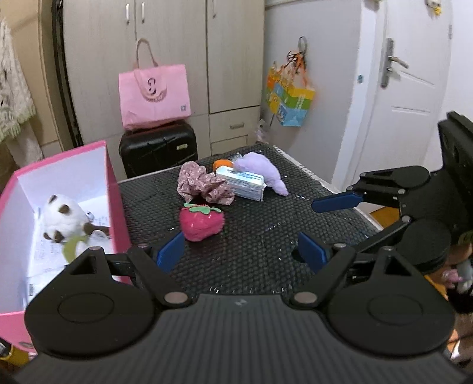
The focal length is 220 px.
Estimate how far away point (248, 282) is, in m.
0.252
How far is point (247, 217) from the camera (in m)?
0.346
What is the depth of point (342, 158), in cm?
85.8
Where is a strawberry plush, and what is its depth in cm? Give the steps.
Position in the image: (202, 223)
Edge pixels: (179, 221), (224, 225)
Apparent size = √((224 − 179)² + (225 − 221)²) = 45 px
Physical size ≈ 6.3 cm
Depth = focal length × physical size ÷ apparent size = 220 × 6.3 ÷ 45 = 30.8 cm
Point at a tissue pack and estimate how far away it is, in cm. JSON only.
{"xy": [241, 187], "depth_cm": 35.9}
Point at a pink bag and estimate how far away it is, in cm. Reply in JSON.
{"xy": [154, 94], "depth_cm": 85.7}
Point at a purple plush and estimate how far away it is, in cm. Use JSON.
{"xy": [265, 171], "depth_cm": 36.9}
